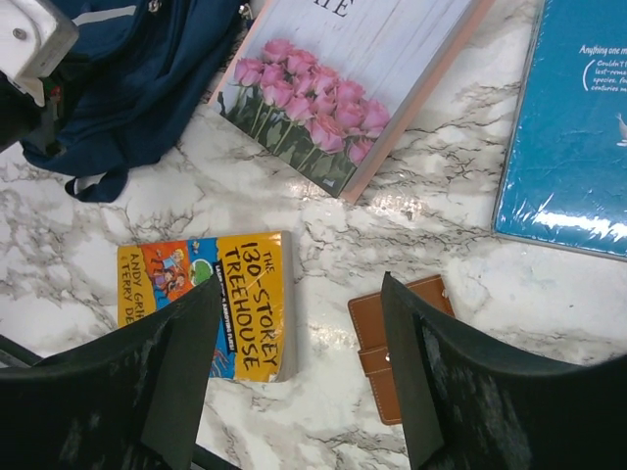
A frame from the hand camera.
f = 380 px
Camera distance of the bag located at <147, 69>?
33.6 centimeters

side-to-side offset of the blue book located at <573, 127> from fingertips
18.5 centimeters right

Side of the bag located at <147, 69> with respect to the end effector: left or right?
left

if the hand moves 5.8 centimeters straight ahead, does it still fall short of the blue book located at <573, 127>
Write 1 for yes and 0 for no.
1

